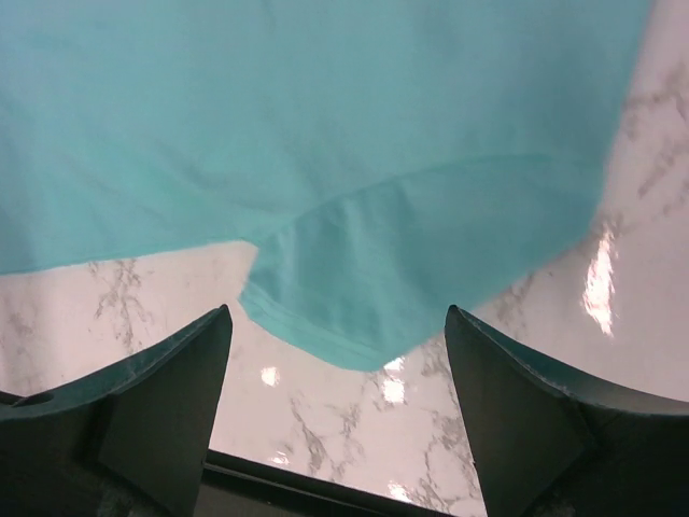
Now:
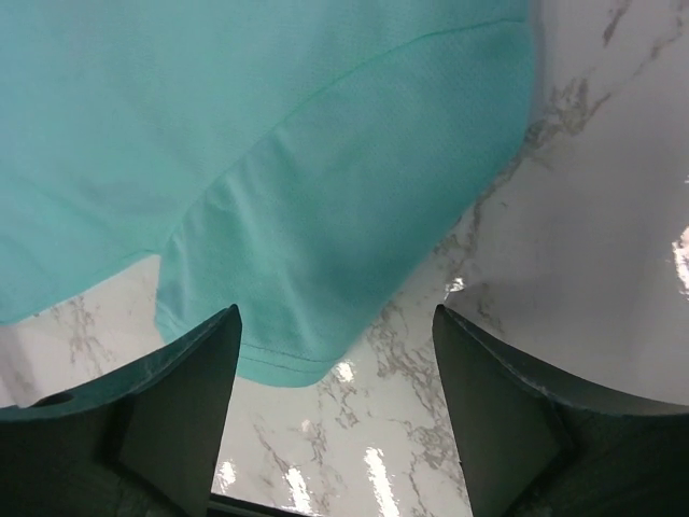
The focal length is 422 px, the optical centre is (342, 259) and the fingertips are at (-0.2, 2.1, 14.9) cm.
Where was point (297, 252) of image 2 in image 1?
[396, 272]
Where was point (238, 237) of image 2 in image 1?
[343, 248]
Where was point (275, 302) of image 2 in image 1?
[364, 303]
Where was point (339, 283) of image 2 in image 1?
[425, 300]
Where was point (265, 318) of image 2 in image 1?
[352, 314]
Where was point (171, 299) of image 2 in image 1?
[267, 284]
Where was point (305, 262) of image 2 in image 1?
[401, 280]
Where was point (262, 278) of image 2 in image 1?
[358, 283]
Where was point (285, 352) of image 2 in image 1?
[363, 343]
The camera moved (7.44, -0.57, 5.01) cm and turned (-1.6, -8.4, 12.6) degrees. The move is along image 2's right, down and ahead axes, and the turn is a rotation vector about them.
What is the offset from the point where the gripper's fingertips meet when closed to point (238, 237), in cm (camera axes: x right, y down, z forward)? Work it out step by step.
In image 1: (343, 248)
Lens distortion: small
Without the rotation = (343, 248) rotated by (1.6, 8.4, -12.6) degrees = (401, 229)
Disparity in x = 401 - 238 = 163 px
Pixels from centre = 401 - 342 = 59 px
Depth = (focal length × move right - pixels from centre × move ahead) / disparity = (422 × 7.44 - 59 × 5.01) / 163 = (3139.68 - 295.59) / 163 = 2844.09 / 163 = 17.4 cm
Right of the camera = (x - centre x) × depth / focal length = (238 - 342) × 17.4 / 422 = -4.3 cm
Down from the camera = (y - centre y) × depth / focal length = (237 - 259) × 17.4 / 422 = -0.9 cm
From the fingertips = (right, down, depth) - fingertips = (-4.3, -0.9, 17.4) - (-0.2, 2.1, 14.9) = (-4.1, -3.0, 2.5) cm
Between the fingers? no
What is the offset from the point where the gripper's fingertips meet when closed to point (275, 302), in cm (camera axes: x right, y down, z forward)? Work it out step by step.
In image 1: (364, 303)
Lens distortion: small
Without the rotation = (364, 303) rotated by (1.6, 8.4, -12.6) degrees = (434, 279)
Disparity in x = 434 - 275 = 159 px
Pixels from centre = 434 - 342 = 92 px
Depth = (focal length × move right - pixels from centre × move ahead) / disparity = (422 × 7.44 - 92 × 5.01) / 159 = (3139.68 - 460.92) / 159 = 2678.76 / 159 = 16.8 cm
Right of the camera = (x - centre x) × depth / focal length = (275 - 342) × 16.8 / 422 = -2.7 cm
Down from the camera = (y - centre y) × depth / focal length = (302 - 259) × 16.8 / 422 = 1.7 cm
From the fingertips = (right, down, depth) - fingertips = (-2.7, 1.7, 16.8) - (-0.2, 2.1, 14.9) = (-2.5, -0.4, 1.9) cm
Between the fingers? no
